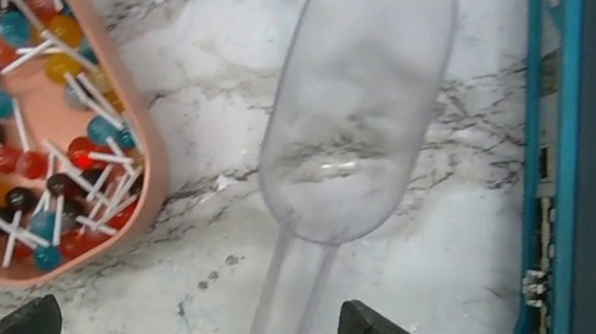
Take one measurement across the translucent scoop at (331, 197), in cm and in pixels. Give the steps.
Real size ~ 6.2 cm
Edges: (260, 176), (389, 215)
Size in the image = sqrt((389 - 260)**2 + (215 - 176)**2) = 135 px
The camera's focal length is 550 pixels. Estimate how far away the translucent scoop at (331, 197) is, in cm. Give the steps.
Distance from the camera = focal length * real size / size in the image = 550 * 6.2 / 135 = 25.3 cm
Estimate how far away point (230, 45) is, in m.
0.259
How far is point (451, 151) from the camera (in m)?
0.246
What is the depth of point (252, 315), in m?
0.266
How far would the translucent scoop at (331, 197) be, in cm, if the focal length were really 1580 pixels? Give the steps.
Distance from the camera = focal length * real size / size in the image = 1580 * 6.2 / 135 = 72.6 cm
